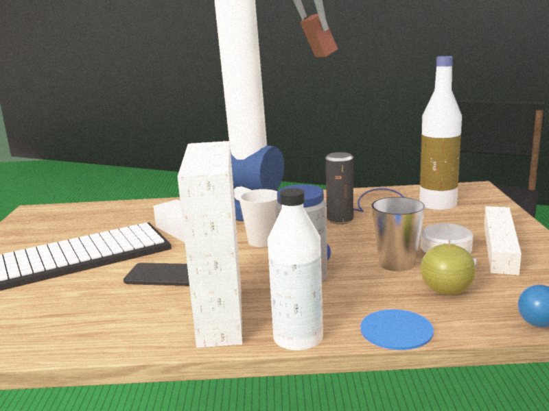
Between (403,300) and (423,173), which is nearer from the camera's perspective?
(403,300)

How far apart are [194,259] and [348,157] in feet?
1.587

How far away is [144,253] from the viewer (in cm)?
105.1

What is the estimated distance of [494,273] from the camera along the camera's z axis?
3.024ft

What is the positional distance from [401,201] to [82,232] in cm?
63.5

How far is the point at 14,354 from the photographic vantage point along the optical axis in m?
0.773

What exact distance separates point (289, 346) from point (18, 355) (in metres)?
0.356

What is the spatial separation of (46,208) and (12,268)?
0.360 meters

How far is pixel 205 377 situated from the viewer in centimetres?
74.7

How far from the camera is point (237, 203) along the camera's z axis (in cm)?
119.5

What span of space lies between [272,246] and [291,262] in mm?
30

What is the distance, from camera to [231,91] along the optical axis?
3.692 ft

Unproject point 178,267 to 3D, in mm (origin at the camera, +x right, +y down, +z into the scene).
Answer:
(-161, 104, 982)

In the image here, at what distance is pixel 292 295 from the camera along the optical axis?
72.4 cm

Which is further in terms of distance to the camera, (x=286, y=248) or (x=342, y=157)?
(x=342, y=157)

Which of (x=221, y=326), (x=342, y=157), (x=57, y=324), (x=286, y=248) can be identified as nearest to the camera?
(x=286, y=248)

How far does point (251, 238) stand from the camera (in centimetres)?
106.6

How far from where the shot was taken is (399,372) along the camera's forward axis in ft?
7.138

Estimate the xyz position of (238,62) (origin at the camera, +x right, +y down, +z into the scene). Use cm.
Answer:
(-6.7, -26.8, 109.9)

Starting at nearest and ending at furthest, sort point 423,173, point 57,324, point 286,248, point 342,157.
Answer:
point 286,248 → point 57,324 → point 342,157 → point 423,173

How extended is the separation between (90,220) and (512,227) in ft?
2.718

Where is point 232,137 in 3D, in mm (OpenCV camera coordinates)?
(-84, -136, 1168)
